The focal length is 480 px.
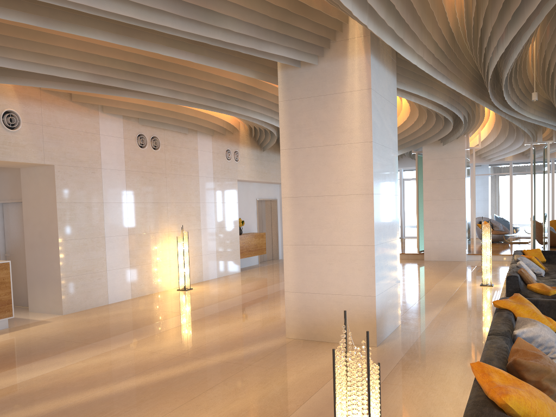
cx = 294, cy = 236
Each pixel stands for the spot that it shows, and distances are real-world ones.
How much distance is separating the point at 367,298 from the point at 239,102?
4523 millimetres

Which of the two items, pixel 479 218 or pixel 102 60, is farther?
pixel 479 218

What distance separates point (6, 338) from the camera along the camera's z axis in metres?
6.87

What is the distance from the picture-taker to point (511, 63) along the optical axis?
20.3 ft

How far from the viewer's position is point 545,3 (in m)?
4.57

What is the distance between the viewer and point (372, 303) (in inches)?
232

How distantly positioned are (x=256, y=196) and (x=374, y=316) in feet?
32.6

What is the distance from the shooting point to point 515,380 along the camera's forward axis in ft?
9.70

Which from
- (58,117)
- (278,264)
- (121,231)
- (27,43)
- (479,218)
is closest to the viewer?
(27,43)

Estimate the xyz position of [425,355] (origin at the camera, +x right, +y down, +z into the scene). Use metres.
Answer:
(1.50, 1.37, 5.50)

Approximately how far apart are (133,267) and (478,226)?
13705 millimetres

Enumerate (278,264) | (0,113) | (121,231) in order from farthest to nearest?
(278,264)
(121,231)
(0,113)

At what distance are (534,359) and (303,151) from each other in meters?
3.76

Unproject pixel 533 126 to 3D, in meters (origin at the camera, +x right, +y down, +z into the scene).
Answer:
(6.23, -2.86, 12.56)

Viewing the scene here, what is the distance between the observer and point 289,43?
553 cm

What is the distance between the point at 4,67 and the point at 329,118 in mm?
4312

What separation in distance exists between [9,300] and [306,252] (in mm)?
4840

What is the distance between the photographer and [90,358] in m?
5.81

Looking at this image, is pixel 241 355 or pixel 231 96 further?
pixel 231 96

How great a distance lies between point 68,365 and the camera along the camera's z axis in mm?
5539

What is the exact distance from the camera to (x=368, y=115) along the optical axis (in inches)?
227

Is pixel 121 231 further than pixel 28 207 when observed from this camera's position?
Yes

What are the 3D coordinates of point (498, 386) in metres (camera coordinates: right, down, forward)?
(1.17, 0.87, 2.77)
